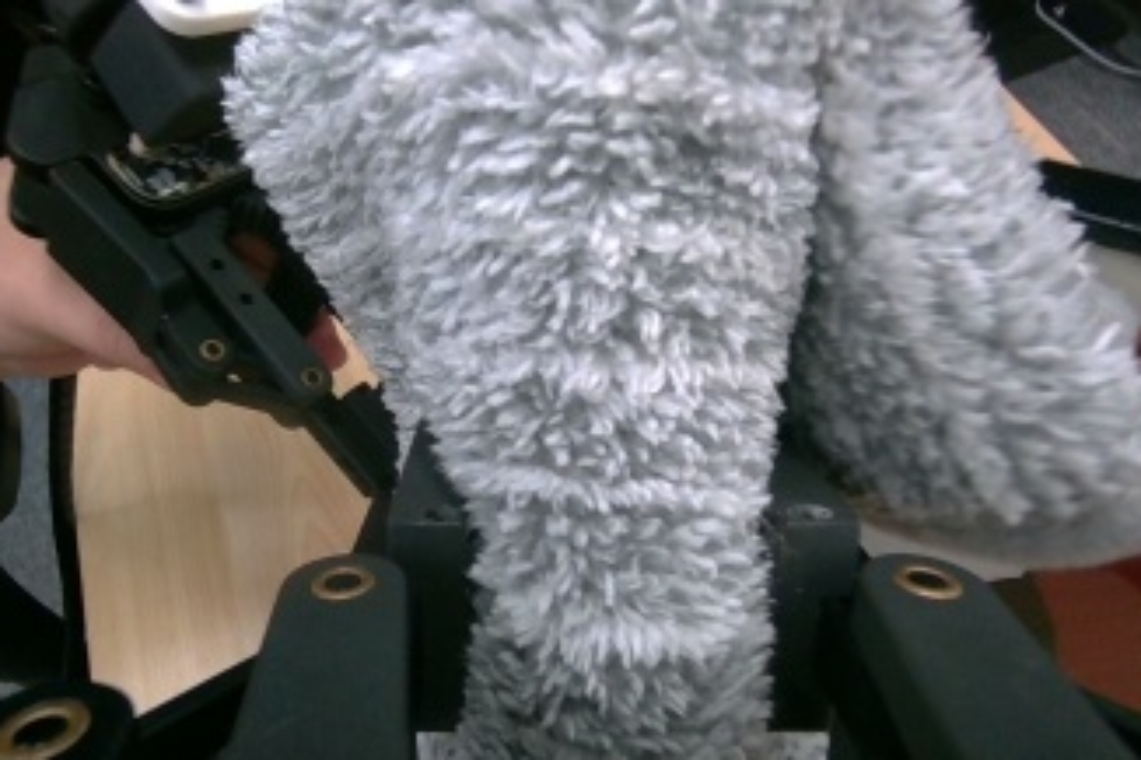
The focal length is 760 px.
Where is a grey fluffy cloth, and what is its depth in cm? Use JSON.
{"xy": [645, 208], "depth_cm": 6.6}
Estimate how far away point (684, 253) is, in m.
0.067
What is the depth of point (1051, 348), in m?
0.071
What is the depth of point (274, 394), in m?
0.176
